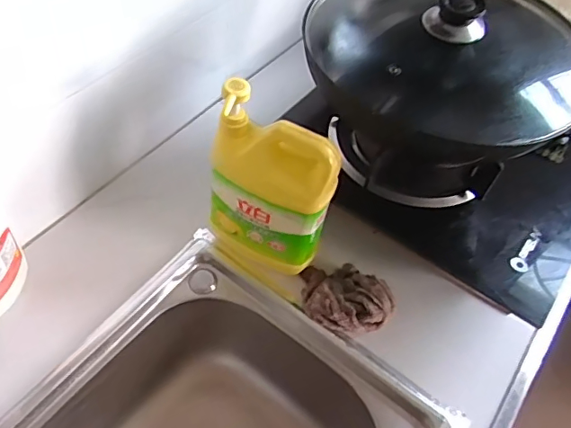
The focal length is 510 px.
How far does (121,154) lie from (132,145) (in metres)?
0.022

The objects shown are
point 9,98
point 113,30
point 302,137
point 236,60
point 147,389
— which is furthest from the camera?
point 236,60

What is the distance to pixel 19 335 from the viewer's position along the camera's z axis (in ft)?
2.313

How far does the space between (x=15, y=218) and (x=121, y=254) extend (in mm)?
188

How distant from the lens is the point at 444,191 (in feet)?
2.253

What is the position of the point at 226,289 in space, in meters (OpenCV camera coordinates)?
(-0.081, 0.099, 0.673)

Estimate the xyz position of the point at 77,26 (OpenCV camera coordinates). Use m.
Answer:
(-0.274, -0.246, 0.643)

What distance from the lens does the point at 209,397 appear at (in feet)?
2.473

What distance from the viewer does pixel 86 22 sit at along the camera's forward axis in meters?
0.649

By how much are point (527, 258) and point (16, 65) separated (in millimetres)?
658

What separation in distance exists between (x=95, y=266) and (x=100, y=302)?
0.186ft

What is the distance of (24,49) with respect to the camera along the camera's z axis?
60.4cm

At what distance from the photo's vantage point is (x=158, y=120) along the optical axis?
0.768 metres

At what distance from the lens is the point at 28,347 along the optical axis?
2.330 ft

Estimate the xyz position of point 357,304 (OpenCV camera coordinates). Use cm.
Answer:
(8.4, 11.0, 63.6)

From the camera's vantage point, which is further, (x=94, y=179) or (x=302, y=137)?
(x=94, y=179)

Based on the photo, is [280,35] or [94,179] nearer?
[94,179]

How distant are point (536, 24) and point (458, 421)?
46.3 centimetres

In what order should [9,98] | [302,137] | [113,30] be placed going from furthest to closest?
[113,30] → [9,98] → [302,137]

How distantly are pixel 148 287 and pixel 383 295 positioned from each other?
0.298 metres

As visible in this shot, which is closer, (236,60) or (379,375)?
(379,375)

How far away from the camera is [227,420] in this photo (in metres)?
0.746

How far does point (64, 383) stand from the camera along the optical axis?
57.2 centimetres
